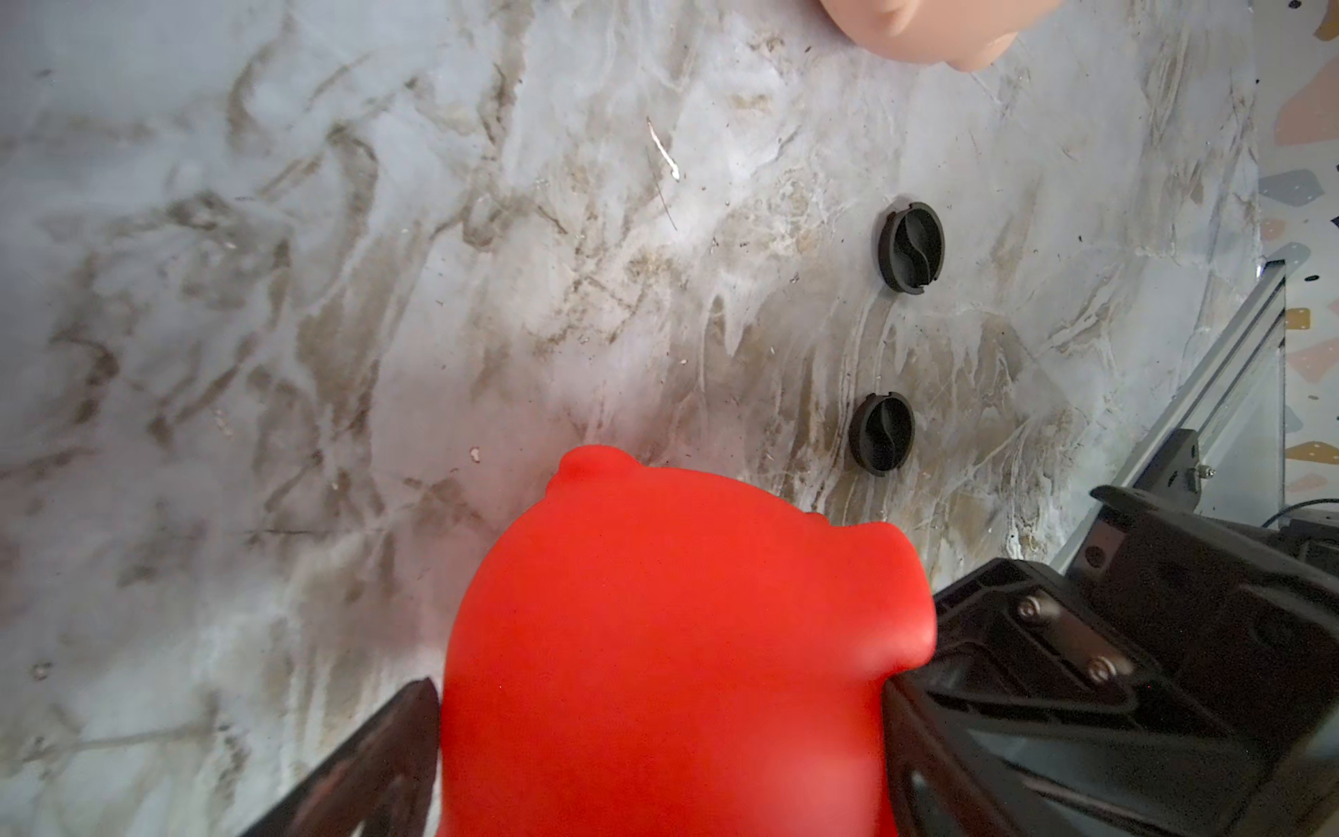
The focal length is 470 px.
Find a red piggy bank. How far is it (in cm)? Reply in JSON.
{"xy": [685, 632], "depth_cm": 8.1}
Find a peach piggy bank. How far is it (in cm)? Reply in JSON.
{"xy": [964, 33], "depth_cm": 13.9}
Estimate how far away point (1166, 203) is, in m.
0.309
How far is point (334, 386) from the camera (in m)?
0.124
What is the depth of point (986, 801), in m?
0.063
